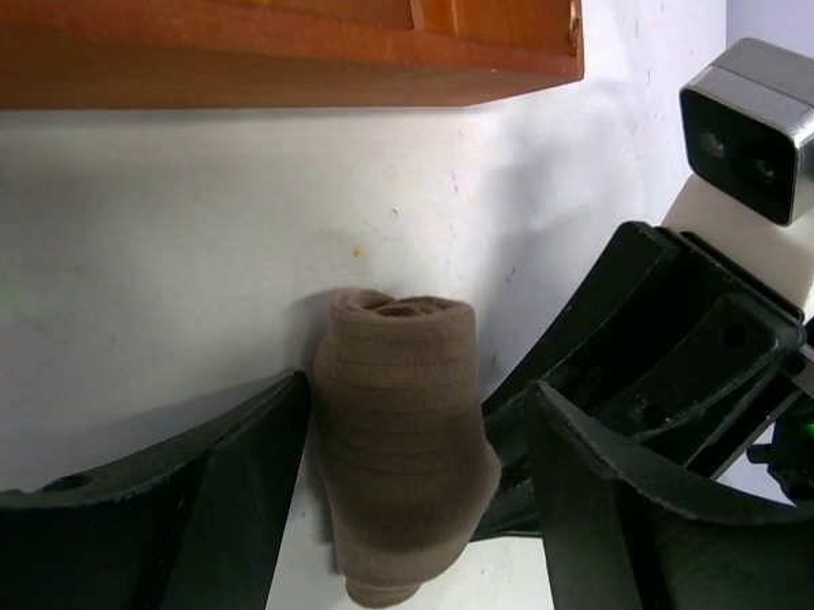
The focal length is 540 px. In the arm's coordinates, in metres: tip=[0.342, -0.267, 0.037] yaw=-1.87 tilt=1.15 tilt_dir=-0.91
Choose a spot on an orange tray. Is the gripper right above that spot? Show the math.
Orange tray: pixel (272, 49)
Spot straight below the gripper: (413, 389)
Gap right in the image ≈ -0.062 m
Gap up in the image ≈ 0.064 m
Image right, in the arm's axes = (cos(yaw), sin(yaw)) = (cos(-1.87), sin(-1.87)) = (-0.295, -0.956)
Image up, in the arm's axes = (-sin(yaw), cos(yaw)) = (0.956, -0.295)
Move = gap right * image right + gap up * image up = -0.062 * (-0.295, -0.956) + 0.064 * (0.956, -0.295) = (0.079, 0.040) m
New position = tip + move = (0.342, -0.267) + (0.079, 0.040) = (0.421, -0.227) m
Length of the move = sqrt(0.079^2 + 0.040^2) = 0.089 m
Lined up (within 0.02 m)? 0.089 >= 0.02, so no
